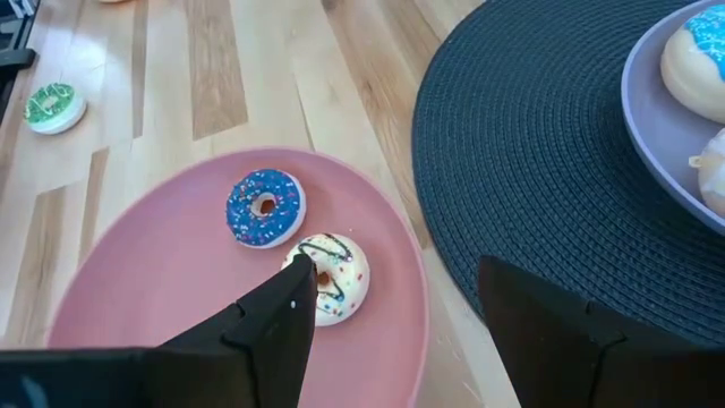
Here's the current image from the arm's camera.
- Direction to move the white donut located at <329, 278> so it's aligned with the gripper (right/left, image frame)?
- Right.
- The spot occupied by the white donut located at <329, 278> is where the small dark-blue donut located at <264, 209> needs to end up; what move in the camera's left/right, up/down and forward/back directions gets it there?
- 4.0 cm right; 3.5 cm down; 2.5 cm back.
